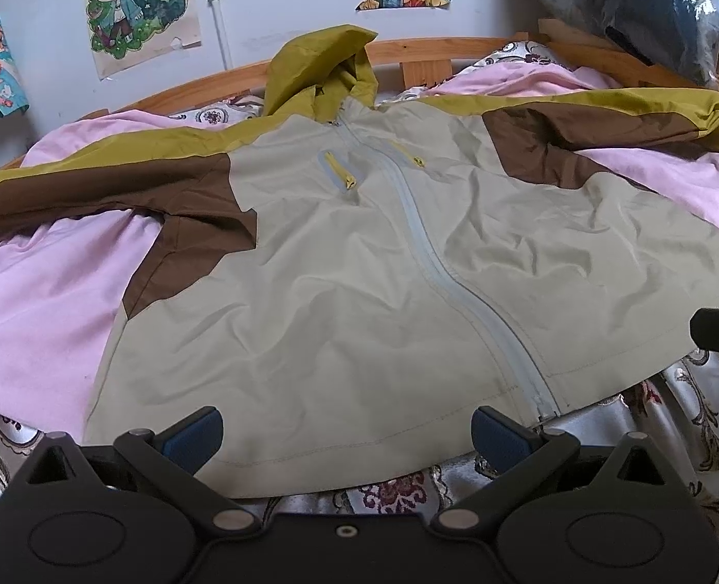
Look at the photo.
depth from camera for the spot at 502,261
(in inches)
12.2 inches.
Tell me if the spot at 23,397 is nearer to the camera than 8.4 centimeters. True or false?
False.
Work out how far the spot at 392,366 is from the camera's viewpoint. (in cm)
23.3 centimeters.
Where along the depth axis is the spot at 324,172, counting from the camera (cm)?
48.7 centimeters.
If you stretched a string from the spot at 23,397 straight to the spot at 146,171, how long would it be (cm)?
28.3 centimeters.
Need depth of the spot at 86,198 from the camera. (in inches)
13.8 inches.
